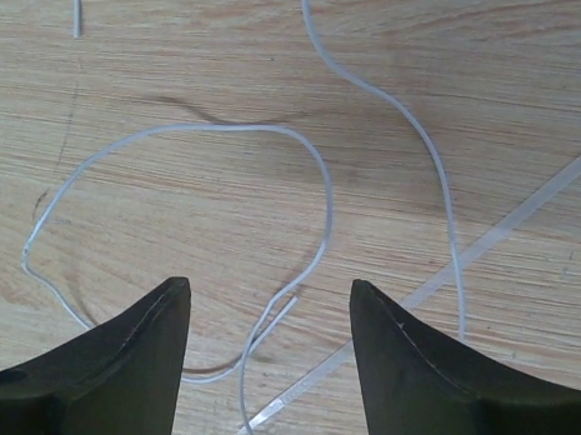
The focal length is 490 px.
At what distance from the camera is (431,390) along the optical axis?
0.074m

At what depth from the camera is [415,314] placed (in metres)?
0.185

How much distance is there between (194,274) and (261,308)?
1.22 inches

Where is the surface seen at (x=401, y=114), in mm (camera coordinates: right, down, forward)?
(38, -36, 172)

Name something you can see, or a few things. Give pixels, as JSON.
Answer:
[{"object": "pale zip tie", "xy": [532, 204]}, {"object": "white wire", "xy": [329, 199]}]

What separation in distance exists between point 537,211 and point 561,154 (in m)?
0.021

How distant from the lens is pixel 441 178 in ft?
0.570

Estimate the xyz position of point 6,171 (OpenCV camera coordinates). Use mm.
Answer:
(-124, -20, 205)

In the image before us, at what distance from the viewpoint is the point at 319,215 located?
184 mm

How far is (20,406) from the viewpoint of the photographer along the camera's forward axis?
49 mm

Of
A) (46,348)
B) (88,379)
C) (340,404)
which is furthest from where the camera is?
(46,348)

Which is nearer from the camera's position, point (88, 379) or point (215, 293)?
point (88, 379)

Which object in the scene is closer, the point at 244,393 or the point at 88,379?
the point at 88,379

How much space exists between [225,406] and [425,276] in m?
0.102

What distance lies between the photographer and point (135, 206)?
0.647ft

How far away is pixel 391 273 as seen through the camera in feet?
0.601

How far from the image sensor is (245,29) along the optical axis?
0.176 metres

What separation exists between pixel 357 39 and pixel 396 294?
0.093 metres
